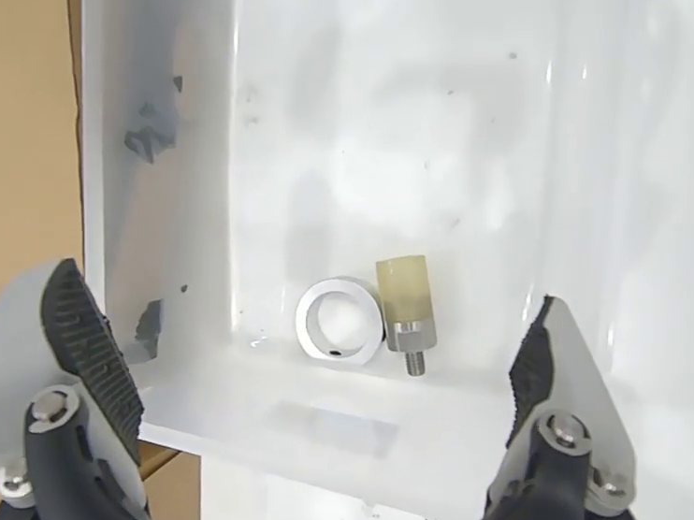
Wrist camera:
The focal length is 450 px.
The z-distance from the camera to the cream-capped threaded stud at (405,315) is 21.9 cm.
To fit around the cream-capped threaded stud at (405,315), the fingers should spread 2.4 cm.
The estimate for the length of the cream-capped threaded stud at (405,315) is 6.1 cm.
